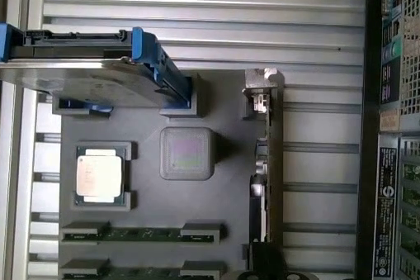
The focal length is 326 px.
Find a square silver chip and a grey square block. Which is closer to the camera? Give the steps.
Square silver chip: at (102, 174), depth ≈ 29.6 cm
Grey square block: at (185, 151), depth ≈ 17.4 cm
Comparison: 17.4 < 29.6
Closer to the camera: grey square block
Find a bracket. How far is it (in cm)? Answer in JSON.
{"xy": [260, 89], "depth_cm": 20.6}
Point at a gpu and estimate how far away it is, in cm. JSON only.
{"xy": [266, 167], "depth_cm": 24.1}
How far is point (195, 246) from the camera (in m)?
0.305
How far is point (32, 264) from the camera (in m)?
0.319
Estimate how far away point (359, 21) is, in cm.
32.0
